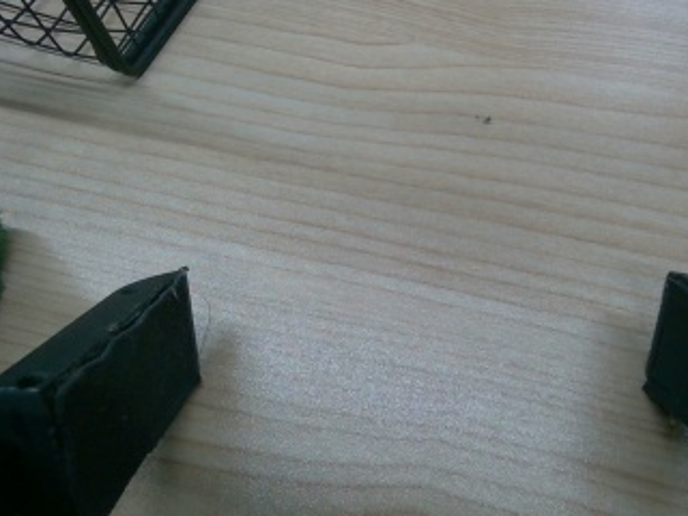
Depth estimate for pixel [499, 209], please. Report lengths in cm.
11.2 cm
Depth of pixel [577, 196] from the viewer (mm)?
112 mm
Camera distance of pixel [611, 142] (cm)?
11.8 cm
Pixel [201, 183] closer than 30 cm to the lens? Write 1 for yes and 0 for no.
1
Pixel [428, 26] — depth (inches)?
5.6 in
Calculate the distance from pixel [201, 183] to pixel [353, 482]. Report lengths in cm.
7.9 cm
